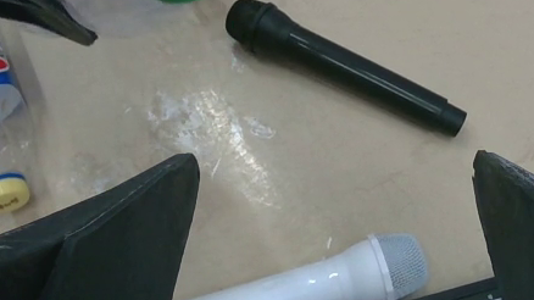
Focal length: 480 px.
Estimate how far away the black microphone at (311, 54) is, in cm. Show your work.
Real span ≈ 23.1 cm
Edge pixels: (230, 10), (457, 134)
Span in pixels = √((457 - 230)² + (134 - 10)²) = 259 px
Depth = focal length × real span / span in pixels = 480 × 23.1 / 259 = 42.8 cm
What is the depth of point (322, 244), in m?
0.379
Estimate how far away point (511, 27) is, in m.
0.499
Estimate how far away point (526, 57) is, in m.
0.480
